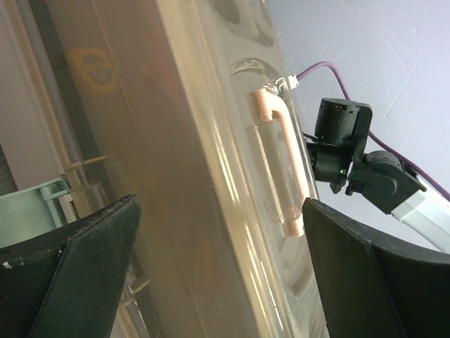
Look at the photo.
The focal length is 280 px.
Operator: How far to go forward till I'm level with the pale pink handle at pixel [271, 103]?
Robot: About 10.4 cm, forward only.
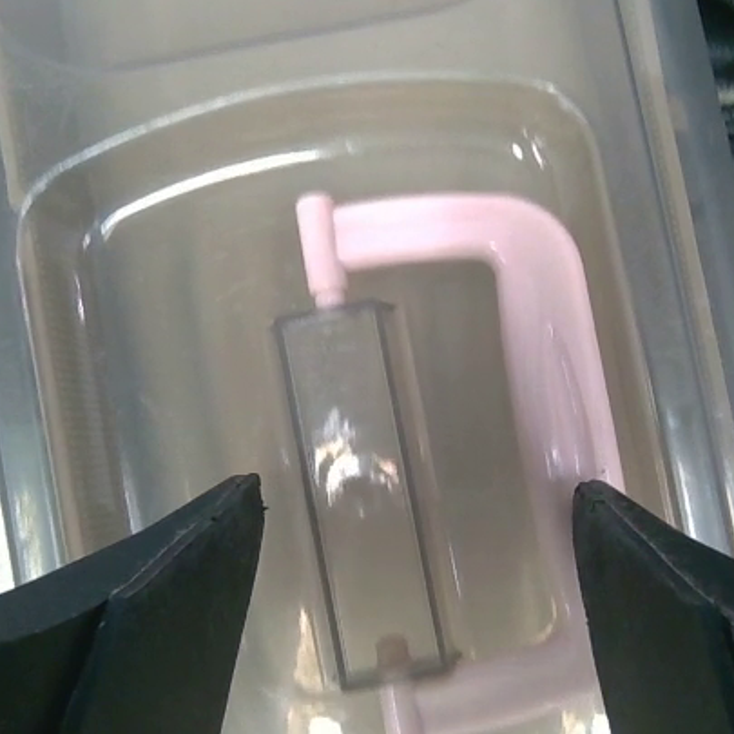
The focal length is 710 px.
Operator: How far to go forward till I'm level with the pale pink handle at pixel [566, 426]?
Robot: About 0.8 cm, forward only.
